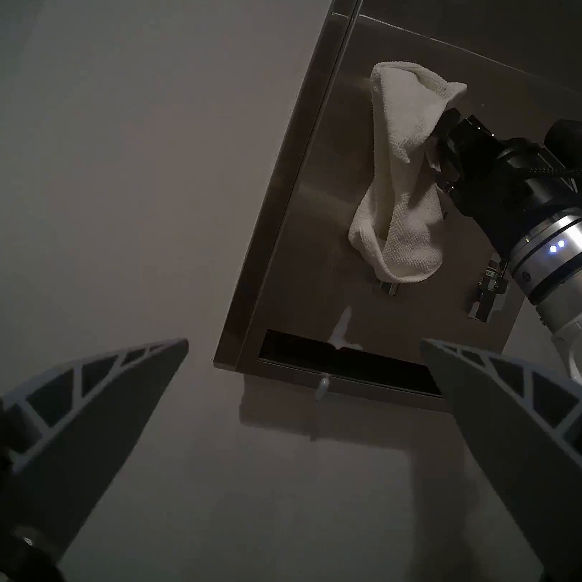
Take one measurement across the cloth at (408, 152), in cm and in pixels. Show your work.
Real size ≈ 20.4 cm
Edges: (389, 282), (421, 66)
Apparent size = √((421 − 389)² + (282 − 66)²) = 218 px
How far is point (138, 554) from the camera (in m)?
0.444
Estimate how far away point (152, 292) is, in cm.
39.6
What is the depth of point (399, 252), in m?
0.308
